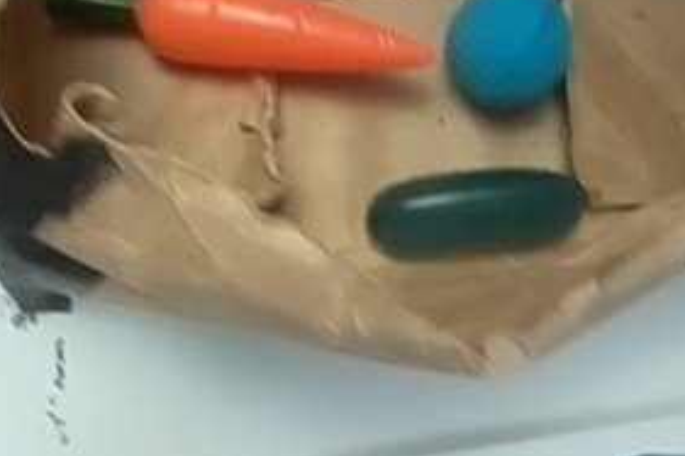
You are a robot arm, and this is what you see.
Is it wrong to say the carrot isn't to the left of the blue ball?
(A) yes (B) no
(A)
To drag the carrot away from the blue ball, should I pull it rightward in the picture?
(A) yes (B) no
(B)
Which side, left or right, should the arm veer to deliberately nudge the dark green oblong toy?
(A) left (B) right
(B)
